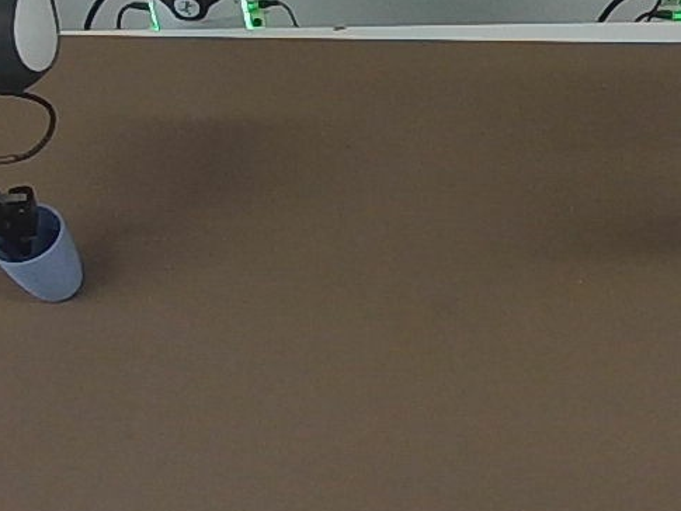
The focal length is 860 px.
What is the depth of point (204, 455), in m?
0.89
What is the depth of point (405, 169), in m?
1.11
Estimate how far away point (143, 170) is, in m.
1.10
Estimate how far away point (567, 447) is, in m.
0.90
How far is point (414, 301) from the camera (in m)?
0.99
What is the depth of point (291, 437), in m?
0.90
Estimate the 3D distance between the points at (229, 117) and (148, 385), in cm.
38.3
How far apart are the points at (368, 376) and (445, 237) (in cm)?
19.9
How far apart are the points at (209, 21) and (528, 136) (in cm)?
52.2
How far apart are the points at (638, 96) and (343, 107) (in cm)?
40.4
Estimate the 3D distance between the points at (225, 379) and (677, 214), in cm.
57.3
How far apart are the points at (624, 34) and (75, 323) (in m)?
0.83
